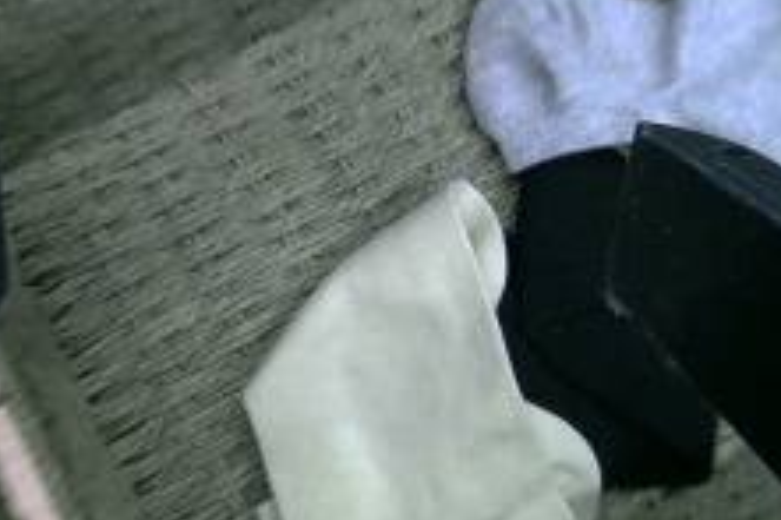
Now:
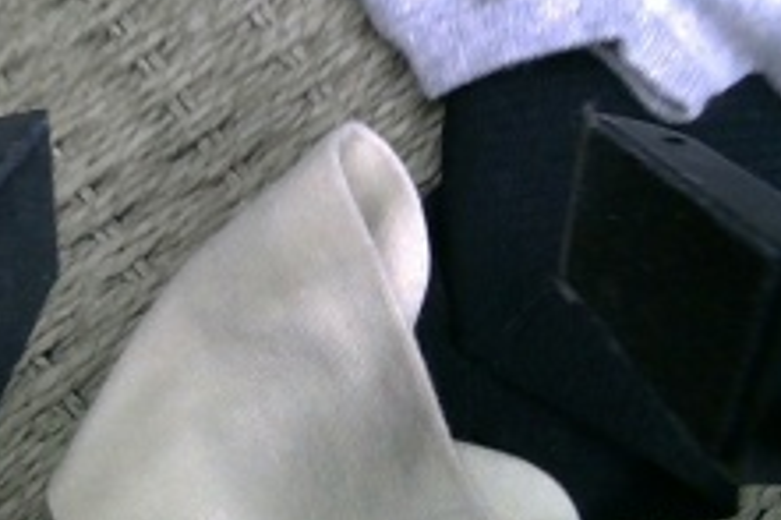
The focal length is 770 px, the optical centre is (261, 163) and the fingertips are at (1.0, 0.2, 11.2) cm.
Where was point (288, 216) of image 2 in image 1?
[419, 230]
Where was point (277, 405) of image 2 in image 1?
[399, 353]
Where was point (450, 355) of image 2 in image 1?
[517, 339]
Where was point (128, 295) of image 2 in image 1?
[301, 280]
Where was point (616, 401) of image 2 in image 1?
[629, 387]
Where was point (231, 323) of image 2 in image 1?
[373, 297]
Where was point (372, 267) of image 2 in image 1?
[471, 266]
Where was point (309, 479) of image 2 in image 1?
[417, 405]
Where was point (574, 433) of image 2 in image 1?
[599, 408]
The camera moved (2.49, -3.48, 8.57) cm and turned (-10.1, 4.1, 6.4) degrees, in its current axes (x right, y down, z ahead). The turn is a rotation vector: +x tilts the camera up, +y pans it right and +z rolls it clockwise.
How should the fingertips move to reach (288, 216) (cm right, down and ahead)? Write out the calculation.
In image 1: (419, 230)
Lens distortion: small
Without the rotation = (419, 230) rotated by (10.1, -4.1, -6.4) degrees = (361, 79)
Parallax in y = 79 − 216 = -137 px
Pixels from centre = 79 − 163 = -84 px
Depth = (focal length × move down − pixels from centre × move ahead) ÷ parallax = (770 × (-3.48) − (-84) × 8.57) ÷ (-137) = (-2679.6 − (-719.88)) ÷ (-137) = -1959.72 ÷ (-137) = 14.3 cm
Right of the camera = (x − centre x) × depth ÷ focal length = (288 − 261) × 14.3 ÷ 770 = 0.5 cm
Down from the camera = (y − centre y) × depth ÷ focal length = (216 − 163) × 14.3 ÷ 770 = 1.0 cm
From the fingertips = (right, down, depth) − fingertips = (0.5, 1.0, 14.3) − (1.0, 0.2, 11.2) = (-0.5, 0.8, 3.1) cm
Would closing now pinch that exact spot? no
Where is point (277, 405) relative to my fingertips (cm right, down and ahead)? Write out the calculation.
In image 1: (399, 353)
Lens distortion: small
Without the rotation = (399, 353) rotated by (10.1, -4.1, -6.4) degrees = (352, 200)
Parallax in y = 200 − 405 = -205 px
Pixels from centre = 200 − 163 = 37 px
Depth = (focal length × move down − pixels from centre × move ahead) ÷ parallax = (770 × (-3.48) − 37 × 8.57) ÷ (-205) = (-2679.6 − 317.09) ÷ (-205) = -2996.69 ÷ (-205) = 14.6 cm
Right of the camera = (x − centre x) × depth ÷ focal length = (277 − 261) × 14.6 ÷ 770 = 0.3 cm
Down from the camera = (y − centre y) × depth ÷ focal length = (405 − 163) × 14.6 ÷ 770 = 4.6 cm
From the fingertips = (right, down, depth) − fingertips = (0.3, 4.6, 14.6) − (1.0, 0.2, 11.2) = (-0.7, 4.4, 3.4) cm
Would closing now pinch that exact spot? no
